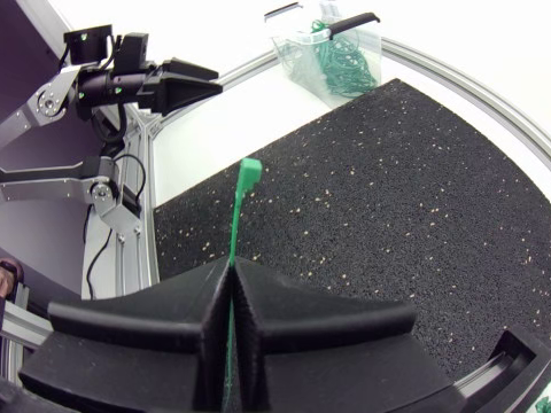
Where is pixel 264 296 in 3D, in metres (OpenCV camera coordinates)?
(-0.002, 0.022, 0.062)

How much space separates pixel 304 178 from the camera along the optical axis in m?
0.404

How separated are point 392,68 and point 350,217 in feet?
1.409

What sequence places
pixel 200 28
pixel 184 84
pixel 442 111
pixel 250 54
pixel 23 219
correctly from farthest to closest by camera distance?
pixel 23 219 > pixel 250 54 > pixel 200 28 > pixel 442 111 > pixel 184 84

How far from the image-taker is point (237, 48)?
0.669 m

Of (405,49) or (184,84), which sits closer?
(184,84)

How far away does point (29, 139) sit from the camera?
46.33 inches

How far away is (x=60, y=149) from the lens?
59.02 inches

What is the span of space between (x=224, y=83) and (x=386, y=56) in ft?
1.533

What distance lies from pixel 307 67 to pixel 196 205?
1.129 ft

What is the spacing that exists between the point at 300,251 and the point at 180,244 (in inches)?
7.82

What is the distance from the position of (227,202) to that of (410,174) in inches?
11.47

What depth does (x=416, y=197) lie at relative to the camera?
1.060 ft

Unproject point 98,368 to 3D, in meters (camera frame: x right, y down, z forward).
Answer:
(-0.028, 0.028, 0.030)

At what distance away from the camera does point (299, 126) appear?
1.636 ft

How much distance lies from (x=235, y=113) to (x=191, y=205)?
285mm

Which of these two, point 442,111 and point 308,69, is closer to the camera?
point 442,111

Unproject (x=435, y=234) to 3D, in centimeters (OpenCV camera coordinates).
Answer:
(20.5, 3.7, 28.6)

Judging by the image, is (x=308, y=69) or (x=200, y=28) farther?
(x=200, y=28)

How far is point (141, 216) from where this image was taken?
0.445m

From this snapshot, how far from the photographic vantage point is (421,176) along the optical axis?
0.337 meters

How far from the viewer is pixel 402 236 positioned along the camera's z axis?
0.301 meters

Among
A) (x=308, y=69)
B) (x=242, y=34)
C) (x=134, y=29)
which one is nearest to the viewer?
(x=308, y=69)
